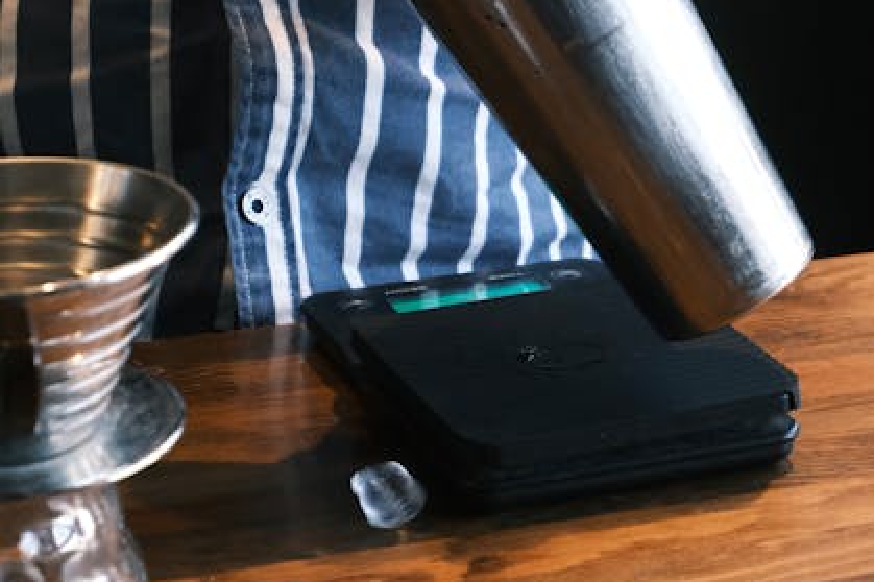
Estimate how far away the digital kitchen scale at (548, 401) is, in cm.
96.9
